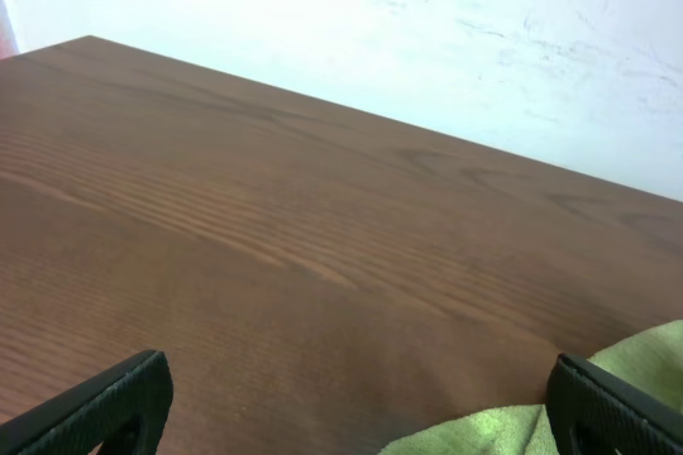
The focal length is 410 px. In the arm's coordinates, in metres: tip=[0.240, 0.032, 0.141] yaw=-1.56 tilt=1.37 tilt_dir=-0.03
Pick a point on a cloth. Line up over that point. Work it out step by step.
Cloth: at (679, 365)
Spot straight below the gripper: below the image
Error right in the image ≈ 0.287 m
Error up in the image ≈ 0.131 m
Image right, in the arm's axes = (cos(yaw), sin(yaw)) = (cos(-1.56), sin(-1.56)) = (0.011, -1.000)
Image up, in the arm's axes = (-sin(yaw), cos(yaw)) = (1.000, 0.011)
Move = error right · image right + error up · image up = 0.287 · (0.011, -1.000) + 0.131 · (1.000, 0.011) = (0.134, -0.286) m
Target = tip + move = (0.240, 0.032) + (0.134, -0.286) = (0.374, -0.254) m
Distance to move = √(0.134² + (-0.286)²) = 0.316 m
Lined up before moving (within 0.02 m)? 0.316 ≥ 0.02, so no
